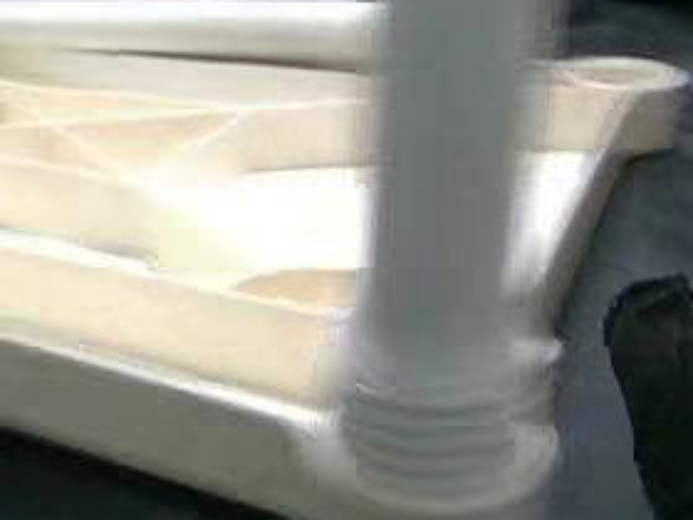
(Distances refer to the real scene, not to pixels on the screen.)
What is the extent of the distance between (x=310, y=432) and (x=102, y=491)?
69mm

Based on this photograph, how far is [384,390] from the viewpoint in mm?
218

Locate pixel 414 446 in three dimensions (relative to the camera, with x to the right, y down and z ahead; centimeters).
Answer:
(1.4, 4.0, 22.0)

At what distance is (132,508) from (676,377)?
0.662 ft

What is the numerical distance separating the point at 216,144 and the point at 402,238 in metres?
0.261

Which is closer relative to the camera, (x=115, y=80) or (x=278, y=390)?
(x=278, y=390)

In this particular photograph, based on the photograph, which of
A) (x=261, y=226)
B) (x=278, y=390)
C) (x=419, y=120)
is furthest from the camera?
(x=261, y=226)

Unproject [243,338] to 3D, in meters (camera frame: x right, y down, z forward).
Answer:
(-0.030, 0.023, 0.288)

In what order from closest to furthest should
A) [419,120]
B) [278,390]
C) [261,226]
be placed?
[419,120] < [278,390] < [261,226]

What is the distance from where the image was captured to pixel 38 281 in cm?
31.2

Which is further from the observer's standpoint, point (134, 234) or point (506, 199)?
point (134, 234)

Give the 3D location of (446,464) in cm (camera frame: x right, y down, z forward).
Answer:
(2.1, 4.3, 22.0)

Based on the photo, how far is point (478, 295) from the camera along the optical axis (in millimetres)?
212

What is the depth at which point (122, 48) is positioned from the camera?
1.814 ft

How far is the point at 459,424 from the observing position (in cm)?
21.8

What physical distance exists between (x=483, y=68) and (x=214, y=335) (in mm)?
130

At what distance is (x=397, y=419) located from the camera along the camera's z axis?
21.9 centimetres

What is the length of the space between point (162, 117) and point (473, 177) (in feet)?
0.979

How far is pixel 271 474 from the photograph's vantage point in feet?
0.837

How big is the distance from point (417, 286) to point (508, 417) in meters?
0.037

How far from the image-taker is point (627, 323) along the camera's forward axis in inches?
4.12

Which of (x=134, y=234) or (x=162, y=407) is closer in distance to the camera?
(x=162, y=407)

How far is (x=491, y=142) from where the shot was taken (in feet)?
0.648
